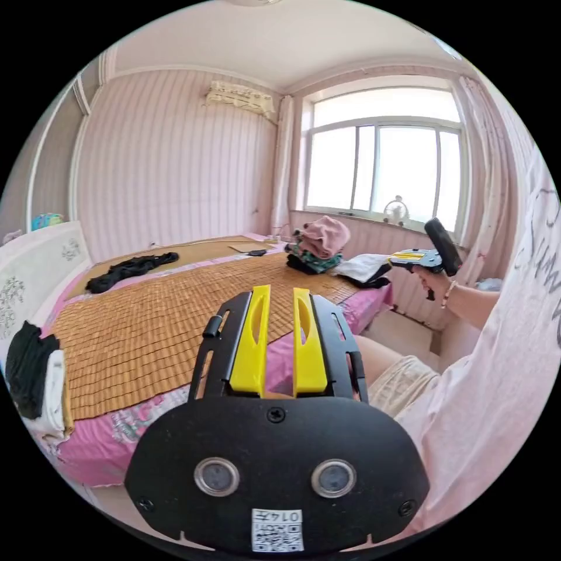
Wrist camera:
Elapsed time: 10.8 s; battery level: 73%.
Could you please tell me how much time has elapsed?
10.8 seconds
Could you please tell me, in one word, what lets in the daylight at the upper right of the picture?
Window
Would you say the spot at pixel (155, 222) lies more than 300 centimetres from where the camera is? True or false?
false
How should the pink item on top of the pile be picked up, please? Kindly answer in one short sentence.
Grip the fabric gently and lift it slowly so the pile beneath stays in place.
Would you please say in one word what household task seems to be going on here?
Folding
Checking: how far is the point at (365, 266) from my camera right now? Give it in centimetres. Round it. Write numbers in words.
one hundred six centimetres
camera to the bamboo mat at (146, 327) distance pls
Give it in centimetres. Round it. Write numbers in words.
fifty-five centimetres
